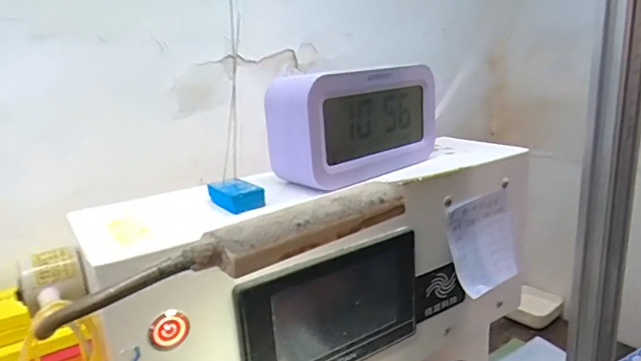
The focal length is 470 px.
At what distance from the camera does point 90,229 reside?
27.2 centimetres

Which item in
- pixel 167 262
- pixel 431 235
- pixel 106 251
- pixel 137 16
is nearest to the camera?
pixel 167 262

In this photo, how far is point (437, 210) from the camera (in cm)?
35.8

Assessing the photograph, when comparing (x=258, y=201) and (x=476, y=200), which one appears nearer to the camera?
(x=258, y=201)

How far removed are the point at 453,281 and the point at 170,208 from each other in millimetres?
221

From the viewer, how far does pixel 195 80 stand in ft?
1.711

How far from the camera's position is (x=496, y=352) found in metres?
0.672

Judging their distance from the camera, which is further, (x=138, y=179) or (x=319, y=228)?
(x=138, y=179)

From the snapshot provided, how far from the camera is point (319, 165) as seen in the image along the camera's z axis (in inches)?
12.24

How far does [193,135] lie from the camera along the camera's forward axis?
1.726ft

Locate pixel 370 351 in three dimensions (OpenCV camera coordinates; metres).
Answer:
(0.036, 0.121, 0.335)

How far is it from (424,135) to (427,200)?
66 mm

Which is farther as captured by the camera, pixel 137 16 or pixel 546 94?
pixel 546 94

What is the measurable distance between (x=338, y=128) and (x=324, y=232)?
145mm

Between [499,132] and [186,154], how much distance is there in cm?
52.5

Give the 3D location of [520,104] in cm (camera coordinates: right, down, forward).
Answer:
(30.4, -11.5, 71.7)

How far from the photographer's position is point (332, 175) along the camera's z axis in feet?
1.042

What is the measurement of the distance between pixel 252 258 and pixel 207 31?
1.348 ft

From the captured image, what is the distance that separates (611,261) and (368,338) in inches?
7.01

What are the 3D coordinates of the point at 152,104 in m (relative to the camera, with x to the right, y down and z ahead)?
(-0.178, -0.081, 0.508)

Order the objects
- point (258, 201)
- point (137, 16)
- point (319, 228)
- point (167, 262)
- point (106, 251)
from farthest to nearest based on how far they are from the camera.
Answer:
point (137, 16)
point (258, 201)
point (106, 251)
point (319, 228)
point (167, 262)

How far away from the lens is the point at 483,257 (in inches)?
15.16

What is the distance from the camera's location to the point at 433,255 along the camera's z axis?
14.09 inches
